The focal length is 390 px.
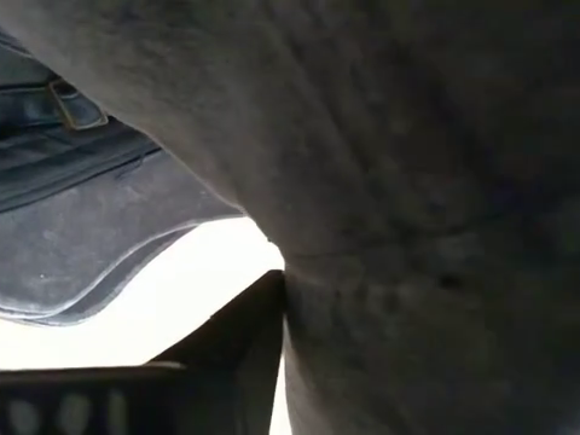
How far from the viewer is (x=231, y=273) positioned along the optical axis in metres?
0.351

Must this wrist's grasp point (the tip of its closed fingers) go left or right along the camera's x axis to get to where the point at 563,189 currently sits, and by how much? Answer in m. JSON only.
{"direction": "right", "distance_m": 0.023}

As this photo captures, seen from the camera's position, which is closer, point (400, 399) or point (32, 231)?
point (400, 399)

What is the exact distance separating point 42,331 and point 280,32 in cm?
22.6

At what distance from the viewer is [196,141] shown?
0.297 feet

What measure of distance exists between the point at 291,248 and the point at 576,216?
0.184ft

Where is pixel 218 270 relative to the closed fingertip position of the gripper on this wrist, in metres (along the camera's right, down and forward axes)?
(-0.078, 0.025, 0.229)

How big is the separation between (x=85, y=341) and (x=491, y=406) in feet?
0.793

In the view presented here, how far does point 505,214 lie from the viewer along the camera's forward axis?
0.194 feet

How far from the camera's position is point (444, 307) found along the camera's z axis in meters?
0.066

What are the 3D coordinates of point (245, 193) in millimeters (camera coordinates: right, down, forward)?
(-10, -5, 92)

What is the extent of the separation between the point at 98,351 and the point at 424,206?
0.806ft

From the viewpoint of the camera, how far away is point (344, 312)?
80 millimetres

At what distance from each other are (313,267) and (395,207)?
26mm

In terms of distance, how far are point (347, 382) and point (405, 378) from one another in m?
0.015

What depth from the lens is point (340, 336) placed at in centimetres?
8.2

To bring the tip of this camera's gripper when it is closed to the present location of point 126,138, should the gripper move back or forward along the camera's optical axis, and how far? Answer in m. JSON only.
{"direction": "forward", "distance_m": 0.074}

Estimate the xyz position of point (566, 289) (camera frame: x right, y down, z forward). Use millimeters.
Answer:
(41, 11, 55)

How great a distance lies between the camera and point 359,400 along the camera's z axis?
0.082 metres

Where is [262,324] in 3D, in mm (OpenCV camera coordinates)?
(-5, 20, 75)

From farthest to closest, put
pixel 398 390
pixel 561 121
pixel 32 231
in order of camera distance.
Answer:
pixel 32 231
pixel 398 390
pixel 561 121

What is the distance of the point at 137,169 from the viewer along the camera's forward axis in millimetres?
194

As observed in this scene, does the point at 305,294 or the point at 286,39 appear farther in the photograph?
the point at 305,294

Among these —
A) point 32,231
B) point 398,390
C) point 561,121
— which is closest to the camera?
point 561,121

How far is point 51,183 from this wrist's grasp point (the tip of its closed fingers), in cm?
13.9

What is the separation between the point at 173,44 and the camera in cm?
7.5

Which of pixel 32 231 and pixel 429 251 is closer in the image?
pixel 429 251
